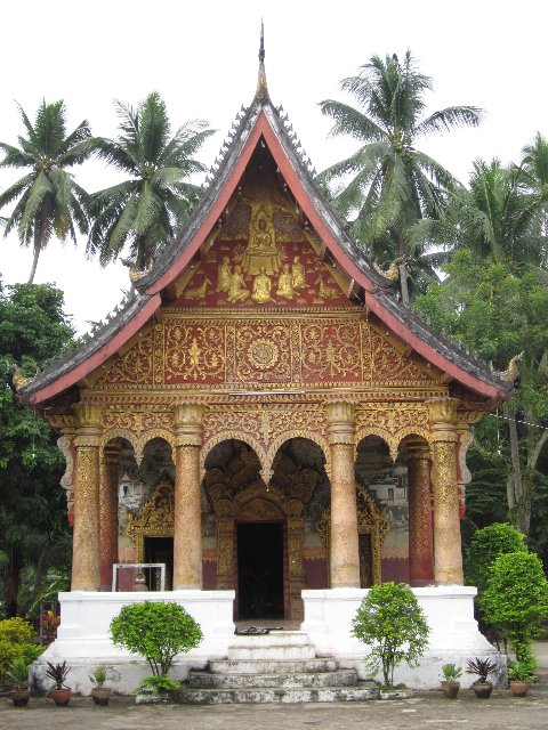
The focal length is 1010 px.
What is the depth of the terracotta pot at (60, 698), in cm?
1280.5
